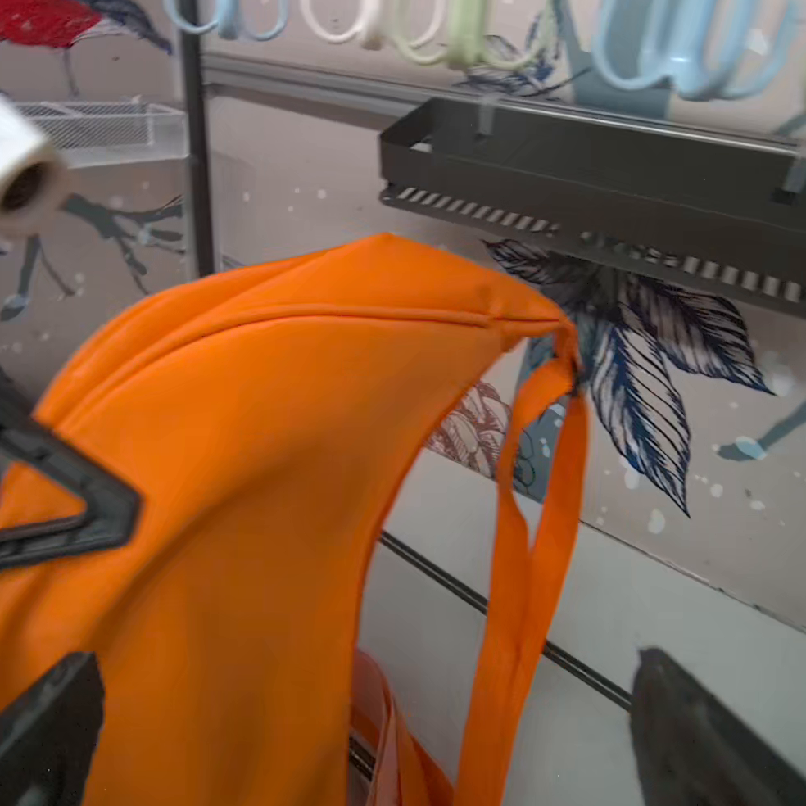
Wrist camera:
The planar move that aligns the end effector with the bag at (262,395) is 3.2 cm to the left and 0.6 cm up.
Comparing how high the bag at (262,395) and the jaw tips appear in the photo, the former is higher.
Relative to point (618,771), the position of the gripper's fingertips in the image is higher.
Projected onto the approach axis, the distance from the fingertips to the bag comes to 8.2 cm.
